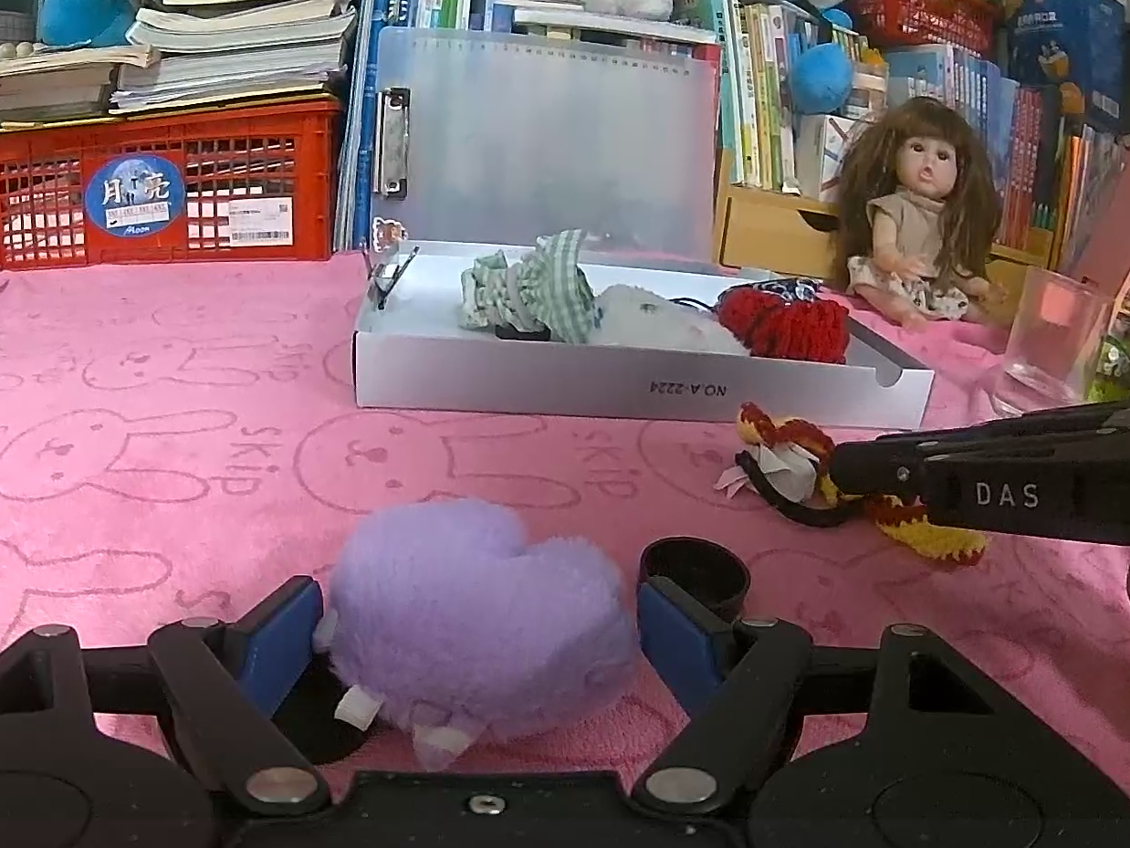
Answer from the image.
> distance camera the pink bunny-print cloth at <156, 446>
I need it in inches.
About 10.0 in
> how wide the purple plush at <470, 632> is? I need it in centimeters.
About 6.1 cm
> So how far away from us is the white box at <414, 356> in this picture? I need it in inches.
About 11.4 in
